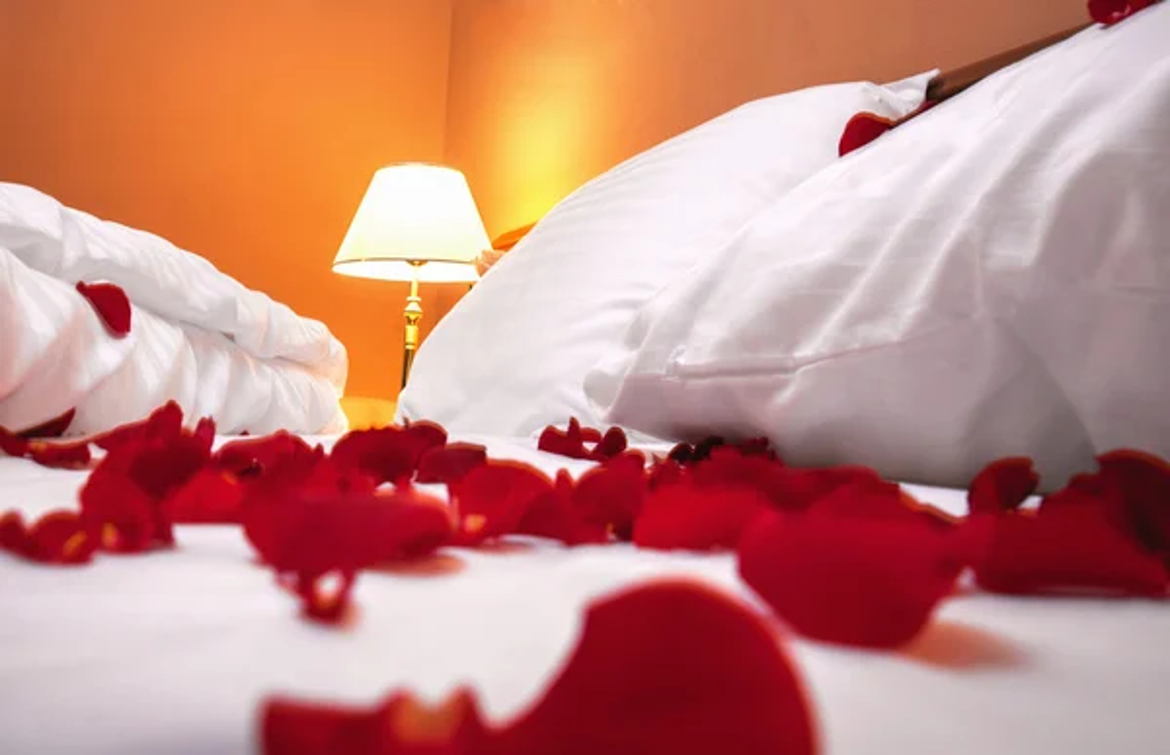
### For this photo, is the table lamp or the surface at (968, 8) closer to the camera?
the surface at (968, 8)

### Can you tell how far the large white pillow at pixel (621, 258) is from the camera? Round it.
1.6m

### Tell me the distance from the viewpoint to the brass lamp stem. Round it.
2.7m

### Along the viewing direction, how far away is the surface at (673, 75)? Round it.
2.3m

